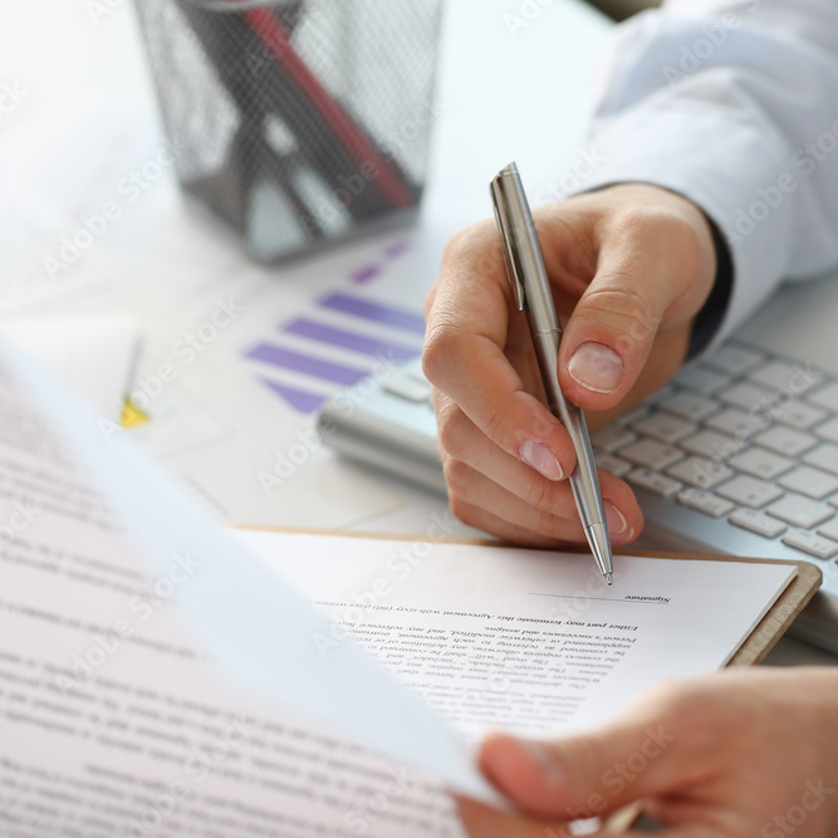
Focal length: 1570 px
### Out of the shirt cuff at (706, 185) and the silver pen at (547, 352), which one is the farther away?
The shirt cuff

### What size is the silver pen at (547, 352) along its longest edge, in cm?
15.0 cm

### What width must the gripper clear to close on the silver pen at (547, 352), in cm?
0.8 cm

